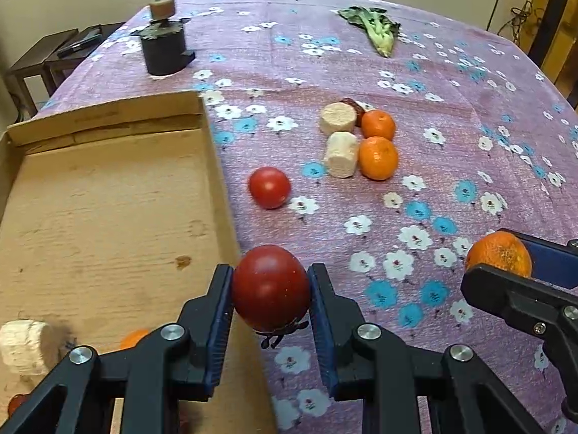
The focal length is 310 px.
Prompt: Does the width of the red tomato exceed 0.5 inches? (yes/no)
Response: Yes.

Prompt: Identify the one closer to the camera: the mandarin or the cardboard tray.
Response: mandarin

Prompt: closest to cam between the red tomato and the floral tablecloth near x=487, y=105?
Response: red tomato

